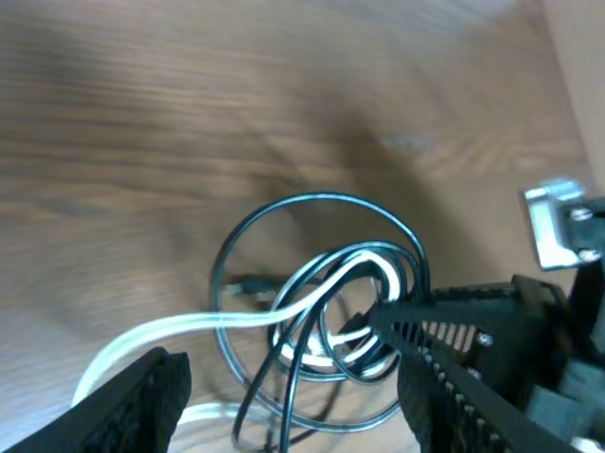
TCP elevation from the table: 196 mm
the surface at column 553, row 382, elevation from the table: 185 mm
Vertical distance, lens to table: 280 mm
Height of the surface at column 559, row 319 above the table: 181 mm
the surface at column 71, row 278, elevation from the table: 0 mm
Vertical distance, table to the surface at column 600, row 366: 199 mm
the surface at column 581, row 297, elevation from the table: 192 mm
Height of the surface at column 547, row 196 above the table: 194 mm
